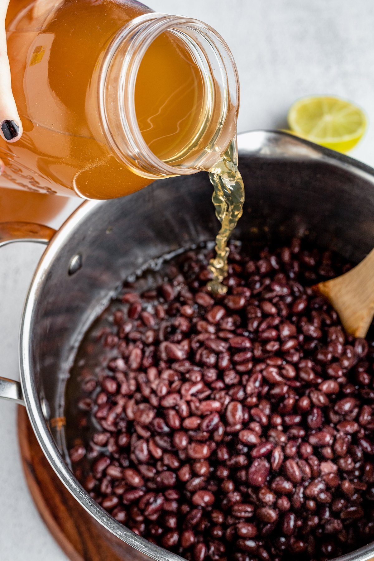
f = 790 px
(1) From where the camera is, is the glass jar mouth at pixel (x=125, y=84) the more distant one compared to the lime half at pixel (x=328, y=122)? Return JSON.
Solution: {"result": false}
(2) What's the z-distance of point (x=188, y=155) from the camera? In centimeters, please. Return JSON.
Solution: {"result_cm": 38.0}
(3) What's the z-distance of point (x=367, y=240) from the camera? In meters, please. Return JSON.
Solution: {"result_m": 0.504}
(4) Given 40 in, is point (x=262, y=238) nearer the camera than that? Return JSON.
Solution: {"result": true}
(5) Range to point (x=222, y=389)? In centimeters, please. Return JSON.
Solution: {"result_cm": 47.8}
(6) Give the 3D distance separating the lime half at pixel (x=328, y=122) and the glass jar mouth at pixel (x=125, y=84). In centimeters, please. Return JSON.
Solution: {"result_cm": 26.9}
